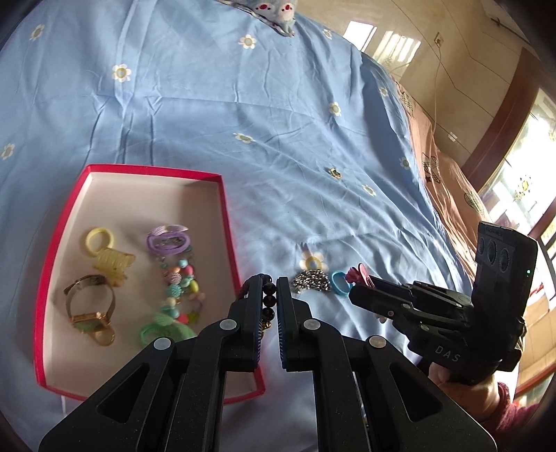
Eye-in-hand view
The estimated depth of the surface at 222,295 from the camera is 217 mm.
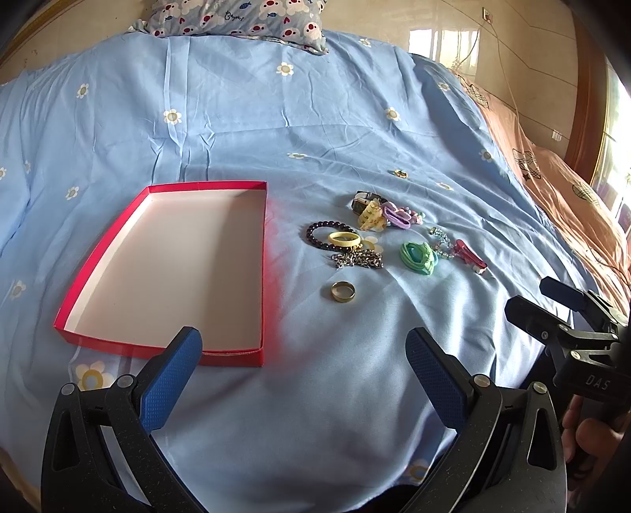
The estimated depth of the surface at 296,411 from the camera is 137 mm.
